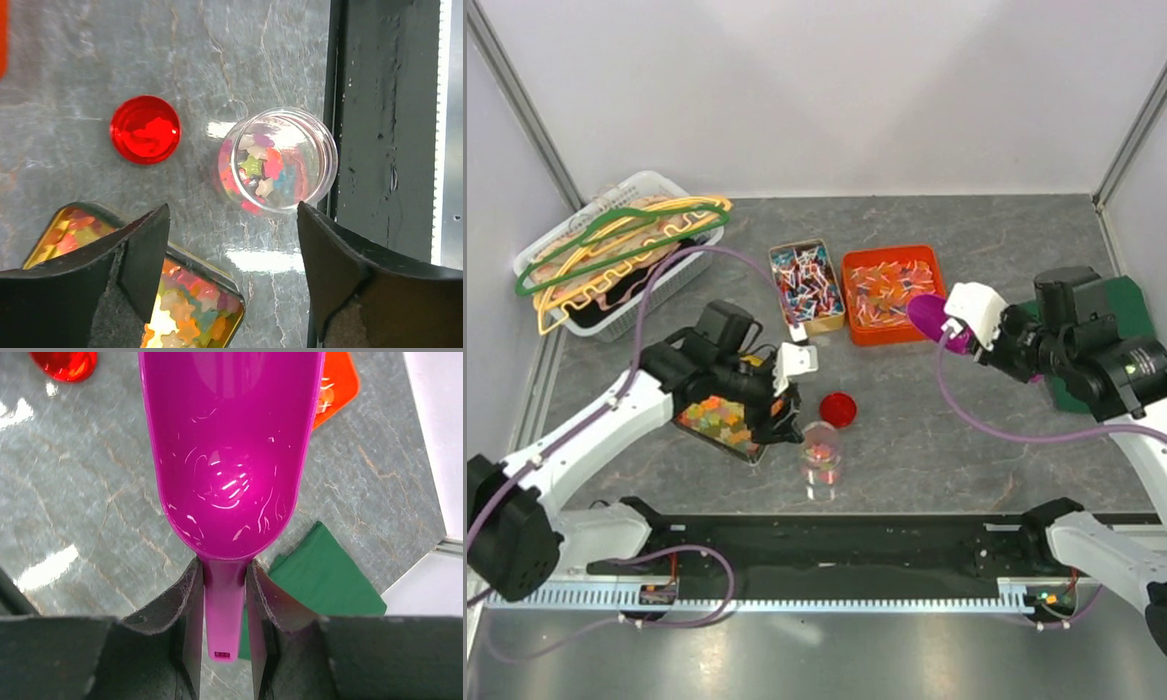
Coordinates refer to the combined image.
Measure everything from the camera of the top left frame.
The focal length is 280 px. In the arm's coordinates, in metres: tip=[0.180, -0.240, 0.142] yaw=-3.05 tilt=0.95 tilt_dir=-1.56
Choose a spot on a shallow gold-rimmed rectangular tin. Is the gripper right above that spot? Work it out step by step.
Shallow gold-rimmed rectangular tin: at (224, 279)
Where the gripper would land: (220, 203)
Gap right in the picture ≈ 0.003 m
Gap up in the picture ≈ -0.069 m
Picture right, in the arm's axes = (cos(yaw), sin(yaw)) = (cos(-3.05), sin(-3.05)) = (-0.996, -0.091)
Picture up, in the arm's axes = (-sin(yaw), cos(yaw)) = (0.091, -0.996)
Move = gap right × picture right + gap up × picture up = 0.003 × (-0.996, -0.091) + (-0.069) × (0.091, -0.996) = (-0.009, 0.068) m
Target = tip + move = (0.180, -0.240) + (-0.009, 0.068) = (0.171, -0.172) m
Length of the move = √((-0.009)² + 0.068²) = 0.069 m
Lined up (within 0.02 m)? 0.069 ≥ 0.02, so no
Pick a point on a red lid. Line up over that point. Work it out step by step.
Red lid: at (145, 130)
Where the gripper would land: (220, 203)
Gap right in the picture ≈ -0.072 m
Gap up in the picture ≈ 0.070 m
Picture right, in the arm's axes = (cos(yaw), sin(yaw)) = (cos(-3.05), sin(-3.05)) = (-0.996, -0.091)
Picture up, in the arm's axes = (-sin(yaw), cos(yaw)) = (0.091, -0.996)
Move = gap right × picture right + gap up × picture up = -0.072 × (-0.996, -0.091) + 0.070 × (0.091, -0.996) = (0.078, -0.063) m
Target = tip + move = (0.180, -0.240) + (0.078, -0.063) = (0.258, -0.303) m
Length of the move = √(0.078² + (-0.063)²) = 0.100 m
Lined up before moving (within 0.02 m)? 0.100 ≥ 0.02, so no
